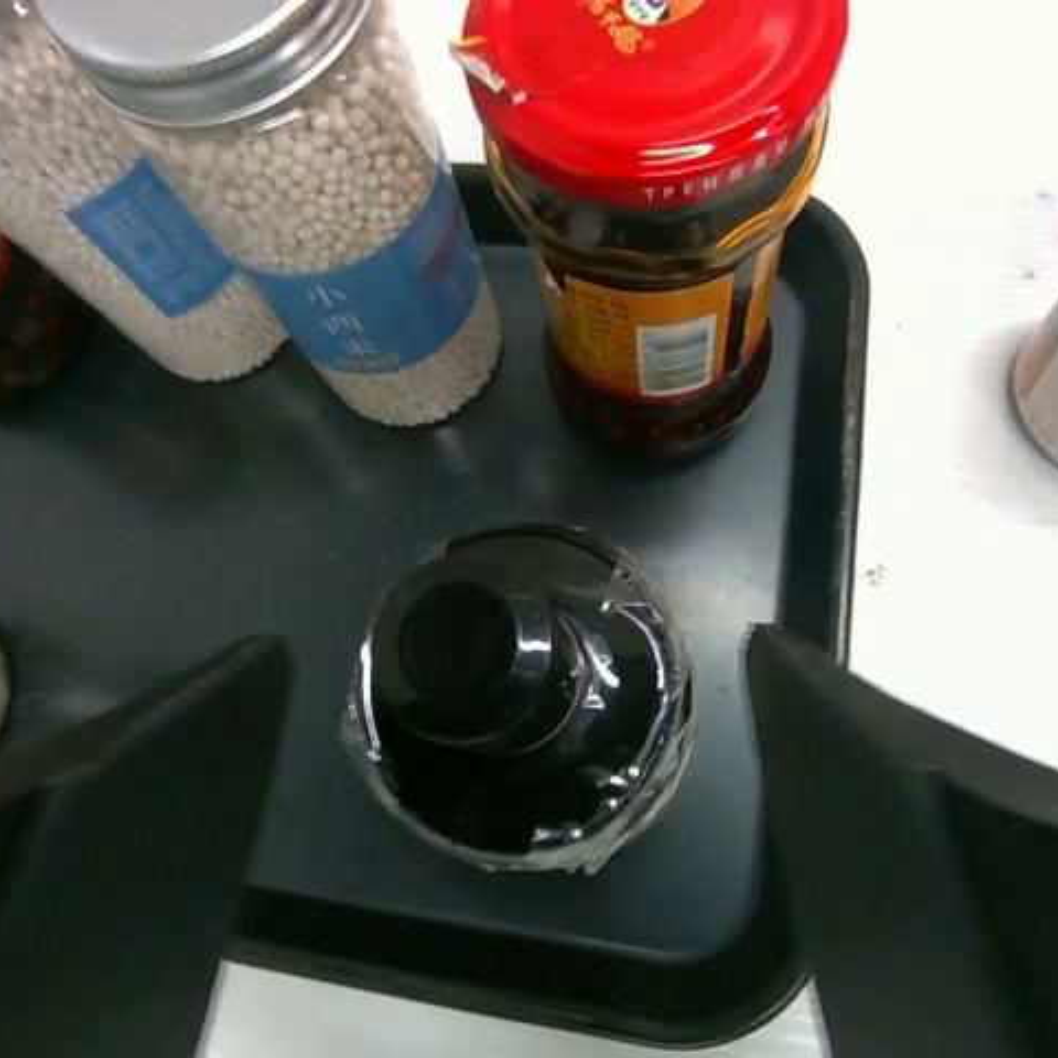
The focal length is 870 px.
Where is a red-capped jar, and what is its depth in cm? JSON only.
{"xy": [655, 126], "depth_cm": 13.9}
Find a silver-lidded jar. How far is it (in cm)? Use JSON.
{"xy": [278, 111], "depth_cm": 15.1}
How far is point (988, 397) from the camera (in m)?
0.26
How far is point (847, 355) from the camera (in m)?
0.24
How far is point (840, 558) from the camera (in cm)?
22.9
